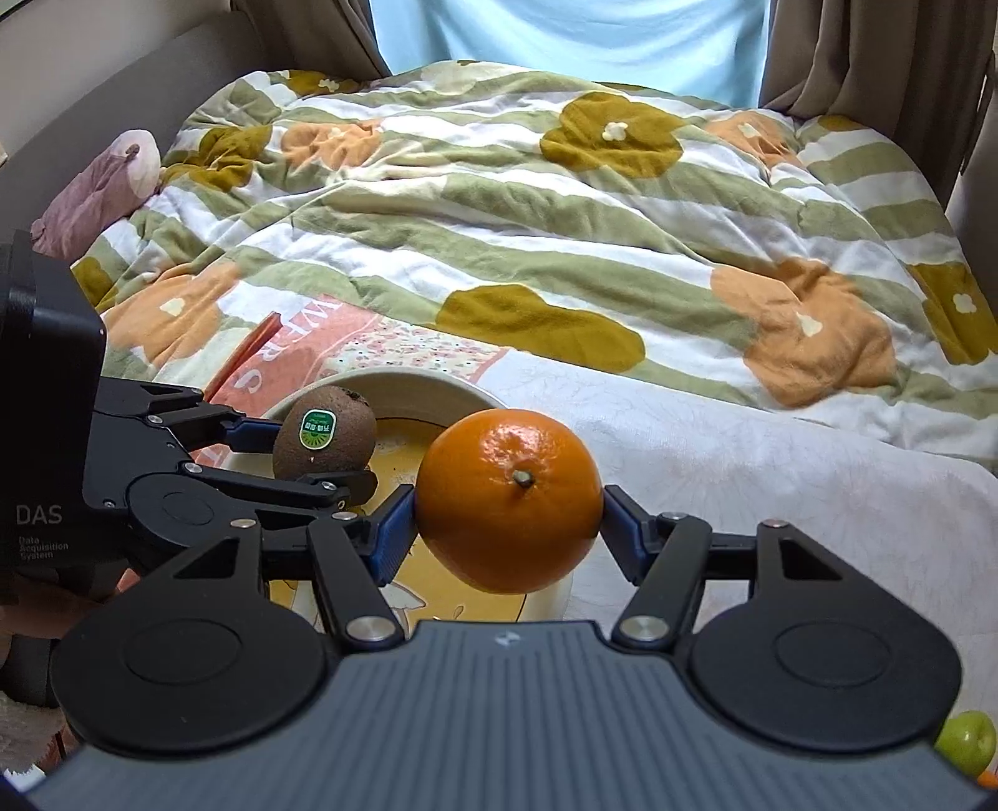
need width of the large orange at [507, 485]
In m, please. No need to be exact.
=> 0.05 m
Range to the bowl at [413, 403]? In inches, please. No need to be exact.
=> 10 in
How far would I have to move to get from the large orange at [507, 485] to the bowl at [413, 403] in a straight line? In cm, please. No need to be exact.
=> 15 cm
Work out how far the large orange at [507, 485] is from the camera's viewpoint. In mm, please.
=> 118 mm
